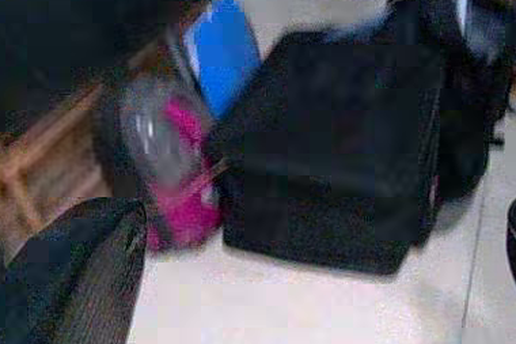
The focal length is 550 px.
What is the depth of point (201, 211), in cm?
95.6
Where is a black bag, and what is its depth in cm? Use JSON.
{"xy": [329, 140], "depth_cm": 88.5}
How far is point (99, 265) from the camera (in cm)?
7.5
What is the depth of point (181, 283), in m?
0.943
